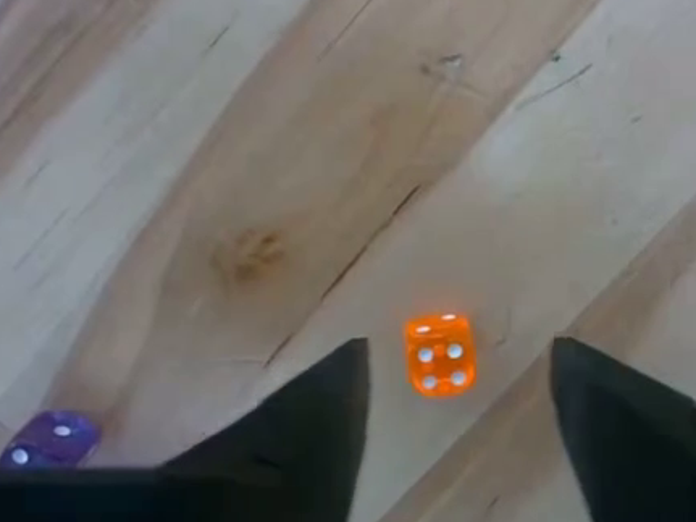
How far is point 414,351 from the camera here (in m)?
0.12

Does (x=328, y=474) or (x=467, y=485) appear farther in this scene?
(x=467, y=485)

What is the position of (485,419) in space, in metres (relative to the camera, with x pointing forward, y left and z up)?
(0.126, -0.034, -0.039)

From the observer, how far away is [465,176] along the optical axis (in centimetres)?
11.2

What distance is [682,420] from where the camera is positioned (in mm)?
64

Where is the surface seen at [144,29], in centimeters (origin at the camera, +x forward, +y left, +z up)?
(11.1, 4.0, 4.6)

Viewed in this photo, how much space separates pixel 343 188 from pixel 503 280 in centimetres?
4.2

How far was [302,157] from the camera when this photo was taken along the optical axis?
0.11m

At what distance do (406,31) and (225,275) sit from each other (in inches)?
2.57

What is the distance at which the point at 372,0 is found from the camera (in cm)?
10.6

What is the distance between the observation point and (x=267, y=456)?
0.202 feet

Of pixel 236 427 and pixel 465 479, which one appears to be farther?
pixel 465 479

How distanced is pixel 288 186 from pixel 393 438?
6.6 cm

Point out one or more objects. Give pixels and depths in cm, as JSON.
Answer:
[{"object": "small translucent purple die", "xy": [50, 443], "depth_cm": 13.1}]

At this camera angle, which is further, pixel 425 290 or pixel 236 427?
pixel 425 290

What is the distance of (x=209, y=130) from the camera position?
0.375 ft

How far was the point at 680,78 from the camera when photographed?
0.10 metres

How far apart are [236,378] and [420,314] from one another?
0.05 metres
